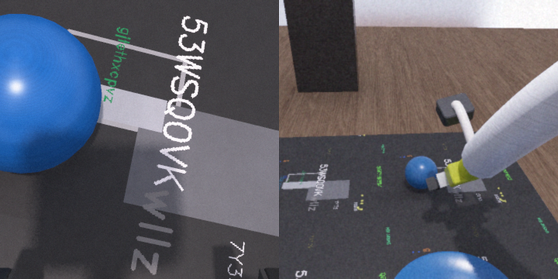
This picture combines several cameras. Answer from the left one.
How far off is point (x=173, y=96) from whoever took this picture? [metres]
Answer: 0.231 metres
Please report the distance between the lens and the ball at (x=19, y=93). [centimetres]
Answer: 14.8 centimetres
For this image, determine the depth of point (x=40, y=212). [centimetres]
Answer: 19.7 centimetres
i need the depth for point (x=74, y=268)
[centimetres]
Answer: 19.0 centimetres
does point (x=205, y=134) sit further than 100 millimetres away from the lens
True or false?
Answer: True
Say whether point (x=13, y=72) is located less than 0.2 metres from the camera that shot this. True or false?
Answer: True
